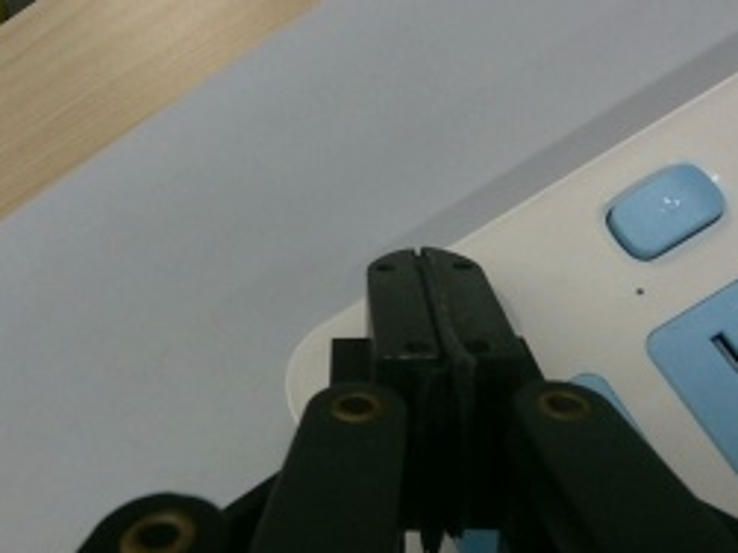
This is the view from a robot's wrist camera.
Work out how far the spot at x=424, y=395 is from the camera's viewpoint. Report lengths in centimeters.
7.7 centimeters

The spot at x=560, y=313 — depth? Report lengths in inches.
4.3 inches

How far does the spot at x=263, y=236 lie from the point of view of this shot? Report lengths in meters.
0.160 meters

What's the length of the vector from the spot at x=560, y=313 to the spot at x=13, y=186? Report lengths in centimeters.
18.6 centimeters

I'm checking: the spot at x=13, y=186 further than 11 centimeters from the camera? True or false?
True

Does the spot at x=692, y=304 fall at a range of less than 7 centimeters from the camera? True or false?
False

